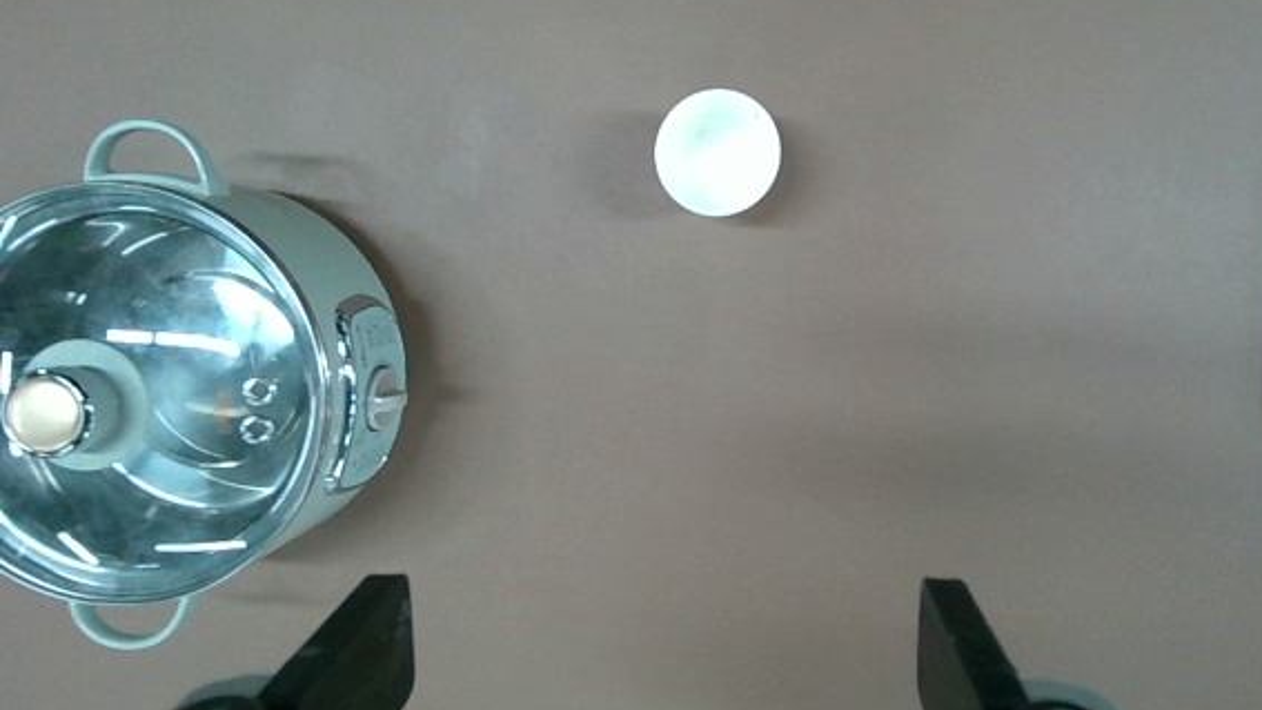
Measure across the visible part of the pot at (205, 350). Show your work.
True size ≈ 23.8 cm
Opposite edges: (20, 201), (281, 542)
Size in the image = √((281 - 20)² + (542 - 201)²) = 429 px
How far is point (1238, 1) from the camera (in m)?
0.609
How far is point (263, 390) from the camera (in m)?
0.532
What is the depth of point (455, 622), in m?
0.630
